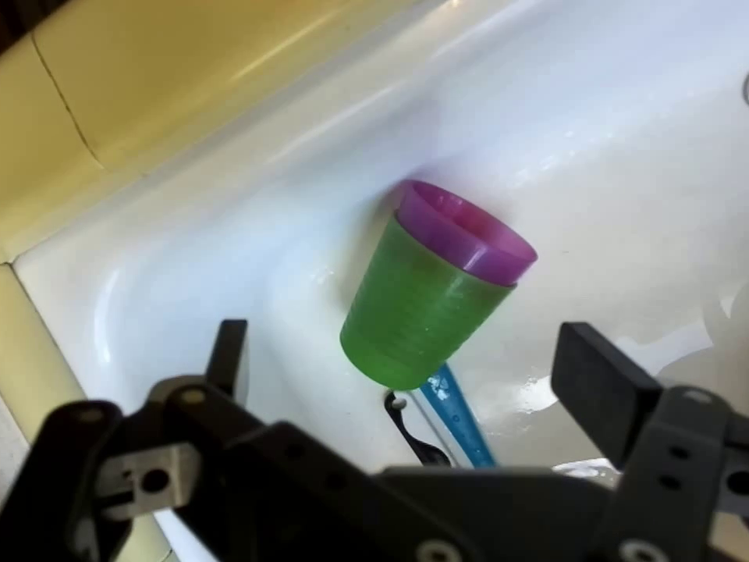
> Jaw opening for the green cup?
(A) 5.1 in
(B) 1.1 in
(C) 2.4 in
(D) 10.7 in
C
